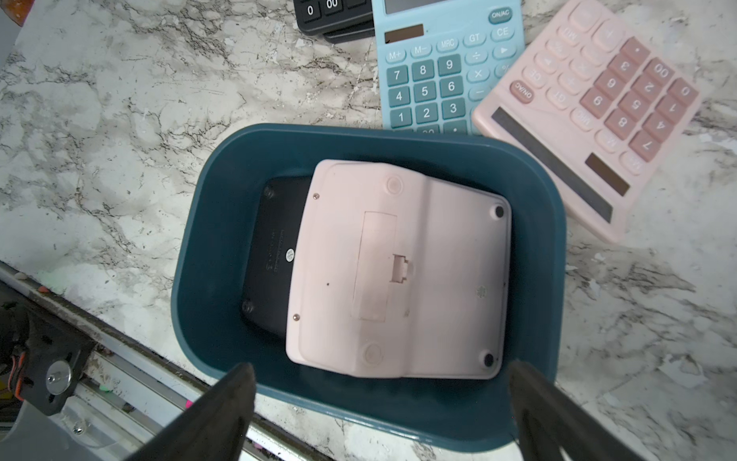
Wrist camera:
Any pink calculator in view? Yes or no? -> yes
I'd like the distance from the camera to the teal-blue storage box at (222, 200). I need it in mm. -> 216
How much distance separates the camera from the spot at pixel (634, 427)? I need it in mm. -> 174
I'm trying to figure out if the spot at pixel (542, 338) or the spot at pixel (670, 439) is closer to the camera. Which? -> spot at pixel (542, 338)
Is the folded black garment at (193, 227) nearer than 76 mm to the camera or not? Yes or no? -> folded black garment not found
